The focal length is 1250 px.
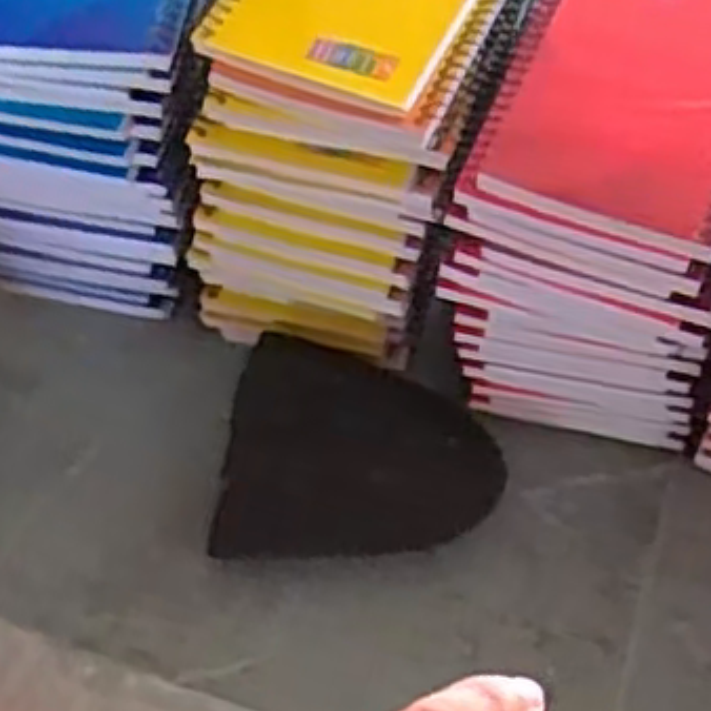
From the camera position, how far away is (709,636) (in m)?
0.467

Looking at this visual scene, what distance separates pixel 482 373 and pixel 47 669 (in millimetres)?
202

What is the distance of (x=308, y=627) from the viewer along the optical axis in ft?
1.554

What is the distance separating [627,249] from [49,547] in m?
0.248

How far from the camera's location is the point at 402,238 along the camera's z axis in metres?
0.471

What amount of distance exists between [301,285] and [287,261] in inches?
0.48

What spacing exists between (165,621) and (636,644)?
0.587ft

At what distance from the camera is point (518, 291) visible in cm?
45.1

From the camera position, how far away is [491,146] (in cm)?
42.9

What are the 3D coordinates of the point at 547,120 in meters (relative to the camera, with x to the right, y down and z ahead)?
(0.065, -0.079, 0.434)

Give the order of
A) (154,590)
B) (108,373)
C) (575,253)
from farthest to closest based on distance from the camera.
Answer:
(108,373) > (154,590) > (575,253)

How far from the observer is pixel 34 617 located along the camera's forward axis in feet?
1.561

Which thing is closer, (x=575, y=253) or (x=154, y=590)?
(x=575, y=253)

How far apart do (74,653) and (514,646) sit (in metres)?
0.167

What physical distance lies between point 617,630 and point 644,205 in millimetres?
161

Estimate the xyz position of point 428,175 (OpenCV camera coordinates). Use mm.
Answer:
(25, -63, 446)

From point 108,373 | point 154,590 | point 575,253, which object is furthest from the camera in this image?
point 108,373

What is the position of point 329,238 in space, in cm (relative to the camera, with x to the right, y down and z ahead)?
(-1.0, -4.5, 48.6)

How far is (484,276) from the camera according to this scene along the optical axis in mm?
448

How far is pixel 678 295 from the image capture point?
42.1cm

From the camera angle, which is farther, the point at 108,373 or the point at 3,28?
the point at 108,373

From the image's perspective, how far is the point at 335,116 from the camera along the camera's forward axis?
43.9 cm

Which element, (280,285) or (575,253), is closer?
(575,253)
